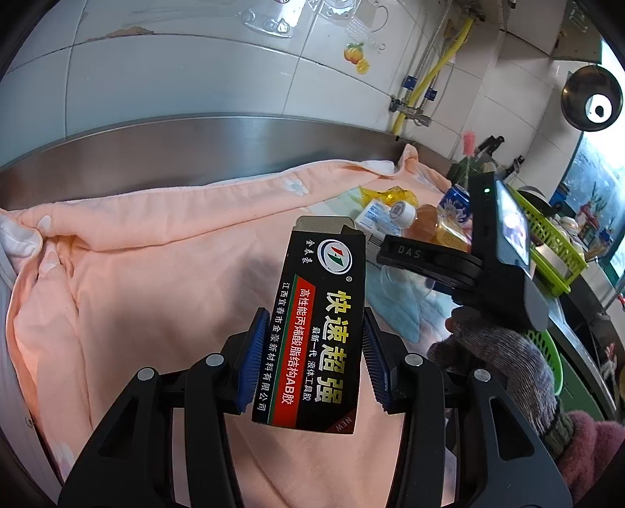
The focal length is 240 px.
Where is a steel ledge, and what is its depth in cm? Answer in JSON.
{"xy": [195, 152], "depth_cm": 25.9}
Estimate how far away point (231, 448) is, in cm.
11.0
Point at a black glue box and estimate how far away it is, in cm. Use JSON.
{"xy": [316, 320], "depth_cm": 10.6}
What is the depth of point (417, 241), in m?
0.17
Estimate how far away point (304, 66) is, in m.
0.30
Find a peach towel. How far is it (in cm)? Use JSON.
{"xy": [156, 281], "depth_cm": 18.6}
